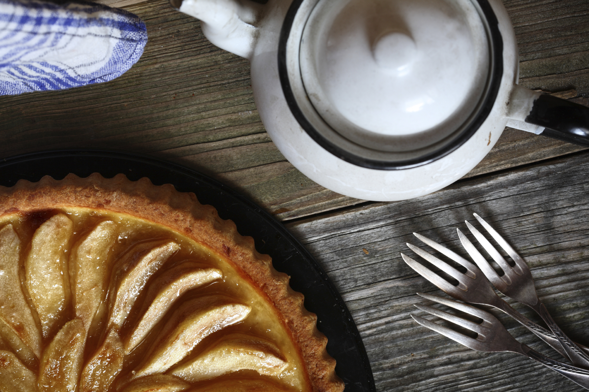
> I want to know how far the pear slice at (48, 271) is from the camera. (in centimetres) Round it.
27
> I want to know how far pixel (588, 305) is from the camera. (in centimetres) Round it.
32
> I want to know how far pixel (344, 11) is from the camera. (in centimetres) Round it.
21
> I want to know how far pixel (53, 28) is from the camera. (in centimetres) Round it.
22
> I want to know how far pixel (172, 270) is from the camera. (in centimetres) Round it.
27
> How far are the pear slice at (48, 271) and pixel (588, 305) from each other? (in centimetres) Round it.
32
